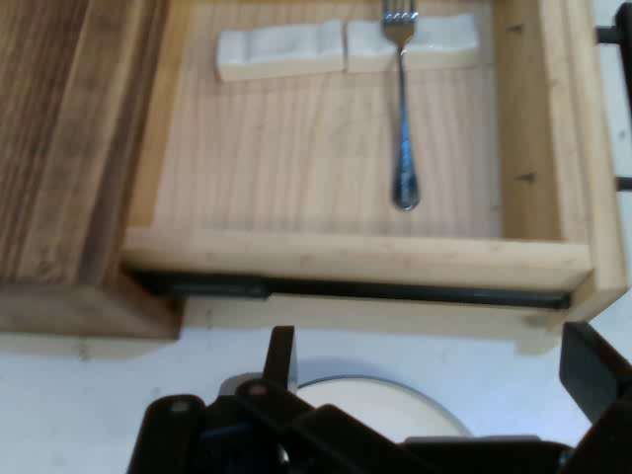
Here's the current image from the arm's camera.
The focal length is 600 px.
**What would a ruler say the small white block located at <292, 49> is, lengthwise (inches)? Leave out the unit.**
4.1

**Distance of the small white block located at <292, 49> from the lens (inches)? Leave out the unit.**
19.2

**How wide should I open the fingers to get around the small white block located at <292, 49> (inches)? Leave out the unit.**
1.6

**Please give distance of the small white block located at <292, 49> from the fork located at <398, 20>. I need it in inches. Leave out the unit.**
3.4

